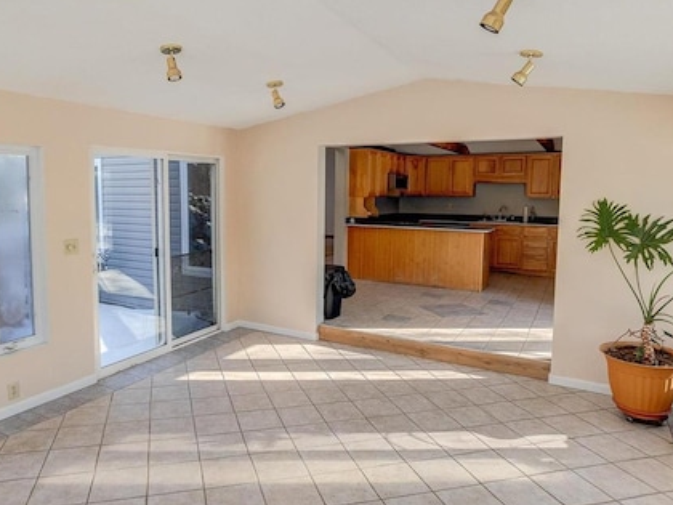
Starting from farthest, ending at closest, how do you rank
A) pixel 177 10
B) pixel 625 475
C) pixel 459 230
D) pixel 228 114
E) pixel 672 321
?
pixel 459 230 > pixel 228 114 > pixel 672 321 > pixel 625 475 > pixel 177 10

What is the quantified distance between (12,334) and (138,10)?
2.53m

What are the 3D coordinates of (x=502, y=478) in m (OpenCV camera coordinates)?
(0.89, 1.23, 2.97)

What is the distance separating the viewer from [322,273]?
17.8 feet

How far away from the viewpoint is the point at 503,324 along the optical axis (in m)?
5.72

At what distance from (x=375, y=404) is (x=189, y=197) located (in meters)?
2.75

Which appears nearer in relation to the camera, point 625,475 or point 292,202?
point 625,475

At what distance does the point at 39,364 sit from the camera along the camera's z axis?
3.61 meters

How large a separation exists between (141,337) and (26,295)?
54.0 inches

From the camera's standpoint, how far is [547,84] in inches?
159

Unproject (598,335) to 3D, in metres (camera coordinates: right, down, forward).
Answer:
(2.02, 0.64, 4.23)

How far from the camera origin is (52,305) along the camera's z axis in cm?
366

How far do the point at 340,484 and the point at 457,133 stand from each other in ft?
10.0

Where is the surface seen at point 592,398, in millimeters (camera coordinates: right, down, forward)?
(1927, 1098, 4154)

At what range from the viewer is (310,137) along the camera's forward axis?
202 inches

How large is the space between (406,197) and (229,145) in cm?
501

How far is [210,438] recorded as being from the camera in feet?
10.6

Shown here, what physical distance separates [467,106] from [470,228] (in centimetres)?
360

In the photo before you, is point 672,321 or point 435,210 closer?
point 672,321

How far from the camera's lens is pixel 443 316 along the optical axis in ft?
19.6

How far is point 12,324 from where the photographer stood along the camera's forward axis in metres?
3.49

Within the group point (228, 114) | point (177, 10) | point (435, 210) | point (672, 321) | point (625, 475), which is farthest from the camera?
point (435, 210)

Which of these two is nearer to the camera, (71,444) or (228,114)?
(71,444)
